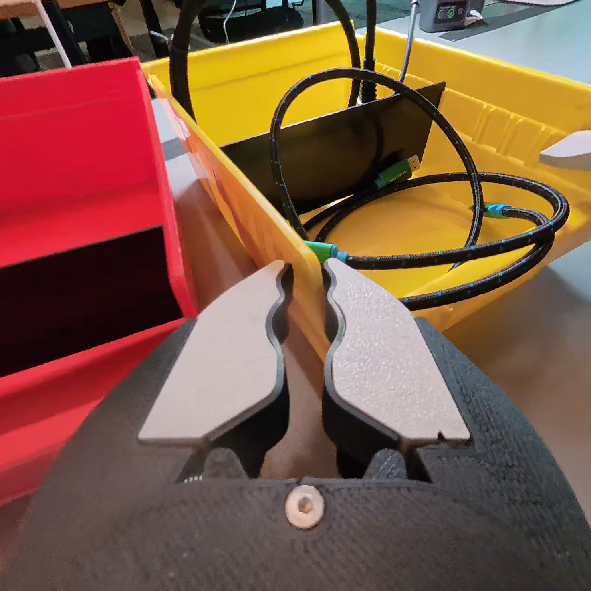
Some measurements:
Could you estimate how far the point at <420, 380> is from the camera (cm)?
7.5 cm
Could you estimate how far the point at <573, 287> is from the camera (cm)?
21.8 cm
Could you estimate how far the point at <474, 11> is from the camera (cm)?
61.4 cm
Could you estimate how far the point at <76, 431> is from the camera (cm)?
6.6 cm
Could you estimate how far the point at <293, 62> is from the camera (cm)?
30.5 cm
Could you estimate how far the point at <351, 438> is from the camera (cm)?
7.2 cm
